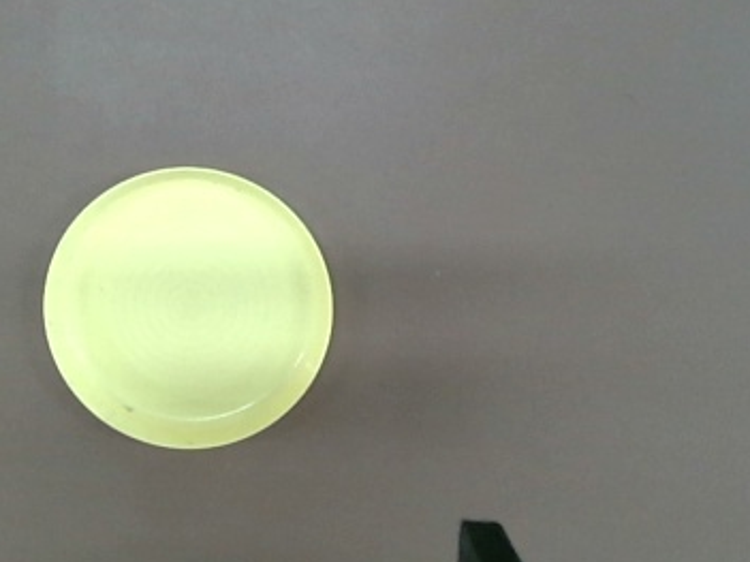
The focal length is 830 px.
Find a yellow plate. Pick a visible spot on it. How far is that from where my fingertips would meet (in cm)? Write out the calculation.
Where the fingertips would meet: at (222, 537), depth ≈ 16.4 cm
Yellow plate: at (189, 306), depth ≈ 54.8 cm
Forward = object depth - fingertip depth = 54.8 - 16.4 = 38.4 cm
Right of the fingertips ≈ -4.7 cm
Down from the fingertips ≈ -1.3 cm
Distance = √(forward² + right² + down²) = √(38.4² + (-4.7)² + (-1.3)²) = 38.7 cm
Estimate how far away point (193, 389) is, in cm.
55.4
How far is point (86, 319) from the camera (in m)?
0.546
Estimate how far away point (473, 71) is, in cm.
53.3
